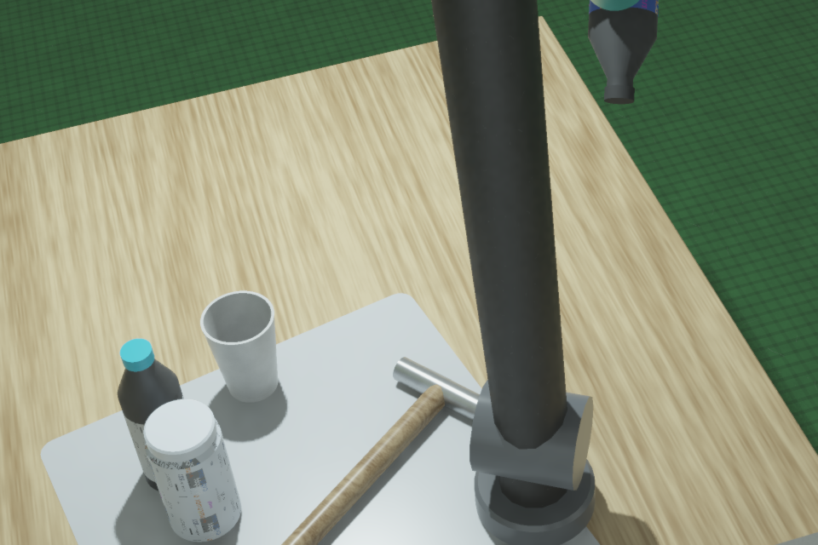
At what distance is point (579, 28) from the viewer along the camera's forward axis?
3.44 metres

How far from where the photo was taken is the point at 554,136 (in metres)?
1.80

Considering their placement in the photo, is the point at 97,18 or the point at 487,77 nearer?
the point at 487,77

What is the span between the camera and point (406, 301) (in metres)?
1.62

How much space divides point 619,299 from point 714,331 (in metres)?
0.11

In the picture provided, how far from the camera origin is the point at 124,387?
1367mm

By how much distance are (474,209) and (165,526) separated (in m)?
0.56

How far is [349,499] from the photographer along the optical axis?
140.5cm

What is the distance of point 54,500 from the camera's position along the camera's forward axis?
1460 mm

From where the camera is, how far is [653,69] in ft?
10.85

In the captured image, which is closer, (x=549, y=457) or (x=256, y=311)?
(x=549, y=457)

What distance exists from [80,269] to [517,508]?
2.083ft

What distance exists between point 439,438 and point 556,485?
0.634 feet

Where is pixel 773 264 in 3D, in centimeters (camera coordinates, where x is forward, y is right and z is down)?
(283.0, 70.9, -1.6)

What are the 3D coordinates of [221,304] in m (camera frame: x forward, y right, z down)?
(1.505, -0.194, 0.033)

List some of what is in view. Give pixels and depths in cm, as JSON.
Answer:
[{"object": "jar", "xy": [192, 470], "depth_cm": 132.6}, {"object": "bottle", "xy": [622, 44], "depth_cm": 143.2}]

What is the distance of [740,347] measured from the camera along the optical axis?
1528 mm

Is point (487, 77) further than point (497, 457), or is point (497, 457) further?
point (497, 457)
